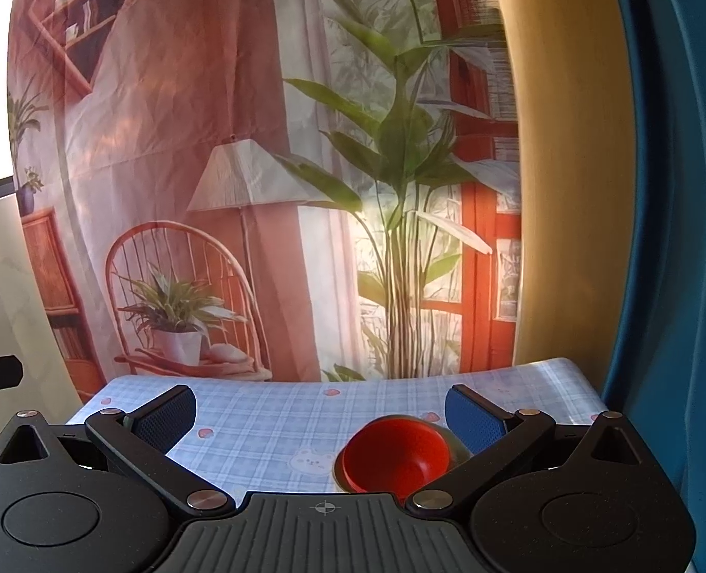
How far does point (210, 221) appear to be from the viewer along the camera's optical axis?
0.70 meters

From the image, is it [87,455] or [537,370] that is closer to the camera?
[87,455]

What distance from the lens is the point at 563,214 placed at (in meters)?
0.65

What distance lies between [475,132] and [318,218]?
0.31m

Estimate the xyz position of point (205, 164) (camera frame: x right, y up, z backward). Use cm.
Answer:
(-27.1, 23.2, -66.2)

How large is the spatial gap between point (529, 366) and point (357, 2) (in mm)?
711

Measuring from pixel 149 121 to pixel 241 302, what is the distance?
42.2cm

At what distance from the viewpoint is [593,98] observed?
1.807 feet

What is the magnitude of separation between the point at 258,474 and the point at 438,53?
69.3 cm

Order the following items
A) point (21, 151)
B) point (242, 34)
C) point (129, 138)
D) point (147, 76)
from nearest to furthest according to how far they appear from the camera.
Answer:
point (242, 34), point (147, 76), point (129, 138), point (21, 151)

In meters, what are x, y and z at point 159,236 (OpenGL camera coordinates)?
(-0.401, 0.108, -0.732)

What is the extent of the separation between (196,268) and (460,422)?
72.6 cm

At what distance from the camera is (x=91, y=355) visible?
0.91 meters

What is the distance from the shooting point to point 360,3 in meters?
0.52

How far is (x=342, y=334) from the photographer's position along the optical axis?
2.462 feet

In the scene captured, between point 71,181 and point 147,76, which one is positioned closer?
point 147,76

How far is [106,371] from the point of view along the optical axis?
3.019 feet

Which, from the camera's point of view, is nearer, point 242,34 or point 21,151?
point 242,34

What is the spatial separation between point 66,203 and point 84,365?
493mm

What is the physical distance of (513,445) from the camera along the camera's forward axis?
74mm

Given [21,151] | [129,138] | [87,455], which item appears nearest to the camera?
[87,455]

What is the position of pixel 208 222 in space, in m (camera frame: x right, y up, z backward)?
(-0.276, 0.125, -0.703)

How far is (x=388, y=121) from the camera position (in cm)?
59.3
